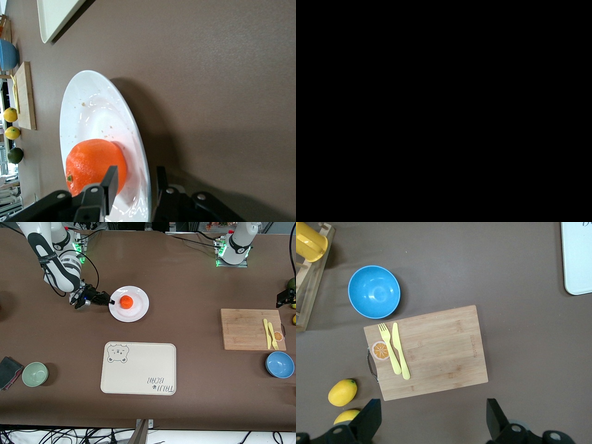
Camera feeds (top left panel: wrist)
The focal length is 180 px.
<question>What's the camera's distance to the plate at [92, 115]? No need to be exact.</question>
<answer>256 mm</answer>
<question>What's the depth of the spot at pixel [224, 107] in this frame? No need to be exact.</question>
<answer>127 mm</answer>
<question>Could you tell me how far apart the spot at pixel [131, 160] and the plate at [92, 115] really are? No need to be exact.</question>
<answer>97 mm</answer>
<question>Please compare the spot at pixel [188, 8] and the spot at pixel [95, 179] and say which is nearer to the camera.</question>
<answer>the spot at pixel [188, 8]</answer>
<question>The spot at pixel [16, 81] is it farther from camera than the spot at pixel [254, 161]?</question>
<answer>yes</answer>
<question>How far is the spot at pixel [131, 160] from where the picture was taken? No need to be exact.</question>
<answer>199 mm</answer>
